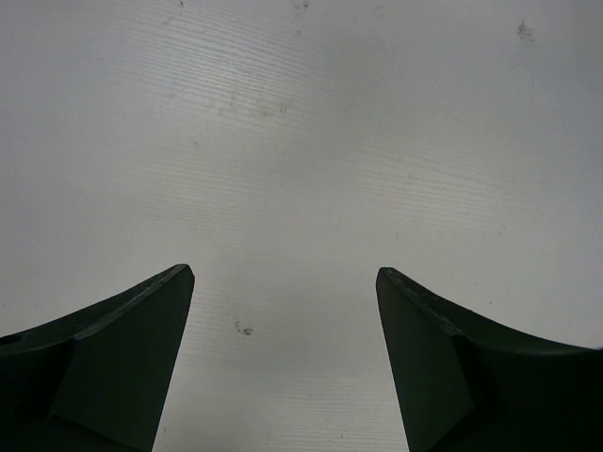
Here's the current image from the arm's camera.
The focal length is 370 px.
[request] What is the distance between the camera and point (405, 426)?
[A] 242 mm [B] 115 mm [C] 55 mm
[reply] [B]
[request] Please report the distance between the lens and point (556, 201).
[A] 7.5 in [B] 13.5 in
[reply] [B]
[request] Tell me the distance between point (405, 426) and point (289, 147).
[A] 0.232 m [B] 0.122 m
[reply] [A]
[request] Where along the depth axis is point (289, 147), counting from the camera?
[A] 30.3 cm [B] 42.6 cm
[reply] [A]
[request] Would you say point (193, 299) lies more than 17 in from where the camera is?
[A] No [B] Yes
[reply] [A]
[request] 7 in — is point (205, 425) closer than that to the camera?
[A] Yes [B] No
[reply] [B]
